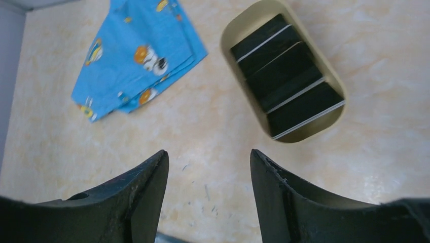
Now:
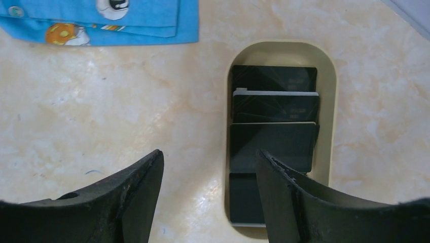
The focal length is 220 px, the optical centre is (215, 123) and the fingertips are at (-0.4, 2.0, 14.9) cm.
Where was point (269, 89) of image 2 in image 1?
[256, 45]
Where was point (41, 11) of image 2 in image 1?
[134, 92]
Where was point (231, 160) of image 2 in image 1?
[260, 104]
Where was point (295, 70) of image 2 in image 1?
[268, 23]
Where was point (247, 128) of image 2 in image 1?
[256, 75]
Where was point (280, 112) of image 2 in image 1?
[272, 52]
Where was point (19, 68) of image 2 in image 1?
[134, 128]
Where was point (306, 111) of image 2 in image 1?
[288, 39]
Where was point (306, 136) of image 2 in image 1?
[301, 52]
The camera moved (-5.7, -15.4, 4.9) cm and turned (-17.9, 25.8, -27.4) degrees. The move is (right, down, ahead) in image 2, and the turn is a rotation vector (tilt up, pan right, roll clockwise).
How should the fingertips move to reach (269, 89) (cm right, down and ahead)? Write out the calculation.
In image 1: (256, 45)
Lens distortion: small
With the camera's turn undone = (256, 45) rotated by (17.9, -25.8, 27.4) degrees = (212, -31)
Parallax in y = -31 - 89 = -120 px
Pixels from centre = -31 - 123 = -154 px
Depth = (focal length * move down - pixels from centre * move ahead) / parallax = (220 * (-15.4) - (-154) * 4.9) / (-120) = (-3388 - (-754.6)) / (-120) = -2633.4 / (-120) = 21.9 cm
Right of the camera = (x - centre x) * depth / focal length = (269 - 215) * 21.9 / 220 = 5.4 cm
Down from the camera = (y - centre y) * depth / focal length = (89 - 123) * 21.9 / 220 = -3.4 cm
From the fingertips = (right, down, depth) - fingertips = (5.4, -3.4, 21.9) - (-0.4, 2.0, 14.9) = (5.8, -5.4, 7.0) cm
Between the fingers? no
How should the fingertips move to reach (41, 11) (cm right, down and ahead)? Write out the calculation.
In image 1: (134, 92)
Lens distortion: small
With the camera's turn undone = (134, 92) rotated by (17.9, -25.8, 27.4) degrees = (26, -94)
Parallax in y = -94 - 11 = -105 px
Pixels from centre = -94 - 123 = -217 px
Depth = (focal length * move down - pixels from centre * move ahead) / parallax = (220 * (-15.4) - (-217) * 4.9) / (-105) = (-3388 - (-1063.3)) / (-105) = -2324.7 / (-105) = 22.1 cm
Right of the camera: about -17.7 cm
Down from the camera: about -11.3 cm
From the fingertips = (right, down, depth) - fingertips = (-17.7, -11.3, 22.1) - (-0.4, 2.0, 14.9) = (-17.3, -13.3, 7.2) cm
Between the fingers? no
